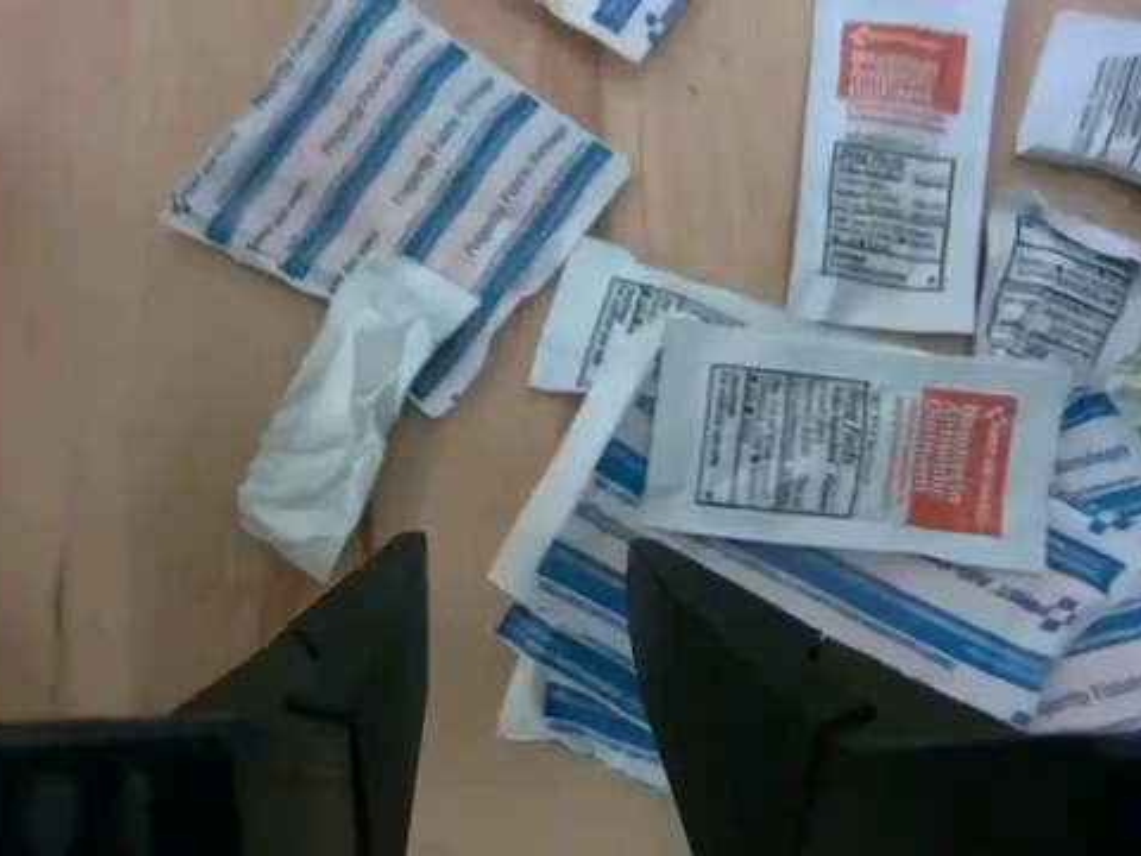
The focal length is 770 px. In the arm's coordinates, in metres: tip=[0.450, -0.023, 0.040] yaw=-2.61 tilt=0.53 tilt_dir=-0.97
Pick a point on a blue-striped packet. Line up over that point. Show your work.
Blue-striped packet: at (578, 593)
Where the gripper would land: (532, 570)
Error right in the image ≈ 0.007 m
Error up in the image ≈ -0.004 m
Image right, in the arm's axes = (cos(yaw), sin(yaw)) = (cos(-2.61), sin(-2.61)) = (-0.862, -0.507)
Image up, in the arm's axes = (-sin(yaw), cos(yaw)) = (0.507, -0.862)
Move = error right · image right + error up · image up = 0.007 · (-0.862, -0.507) + (-0.004) · (0.507, -0.862) = (-0.008, 0.000) m
Goal = tip + move = (0.450, -0.023) + (-0.008, 0.000) = (0.442, -0.023) m
Distance to move = √((-0.008)² + 0.000²) = 0.008 m
Lined up already (within 0.02 m)? 0.008 < 0.02, so yes
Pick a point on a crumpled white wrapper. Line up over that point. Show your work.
Crumpled white wrapper: at (341, 429)
Where the gripper would land: (532, 570)
Error right in the image ≈ -0.033 m
Error up in the image ≈ 0.024 m
Image right, in the arm's axes = (cos(yaw), sin(yaw)) = (cos(-2.61), sin(-2.61)) = (-0.862, -0.507)
Image up, in the arm's axes = (-sin(yaw), cos(yaw)) = (0.507, -0.862)
Move = error right · image right + error up · image up = -0.033 · (-0.862, -0.507) + 0.024 · (0.507, -0.862) = (0.041, -0.004) m
Goal = tip + move = (0.450, -0.023) + (0.041, -0.004) = (0.491, -0.027) m
Distance to move = √(0.041² + (-0.004)²) = 0.041 m
Lined up already (within 0.02 m)? 0.041 ≥ 0.02, so no
